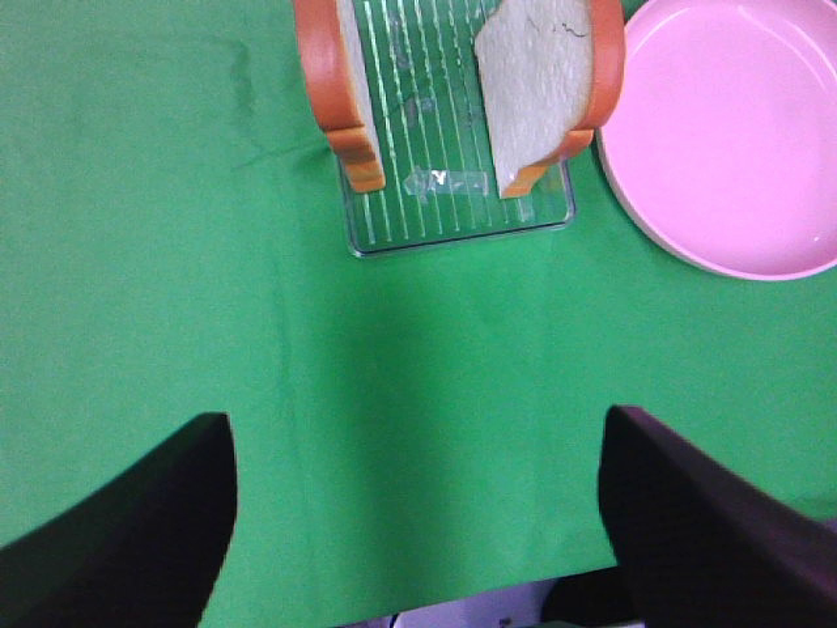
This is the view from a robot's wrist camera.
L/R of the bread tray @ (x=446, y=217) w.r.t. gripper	Right.
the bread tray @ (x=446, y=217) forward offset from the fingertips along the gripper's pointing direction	30 centimeters.
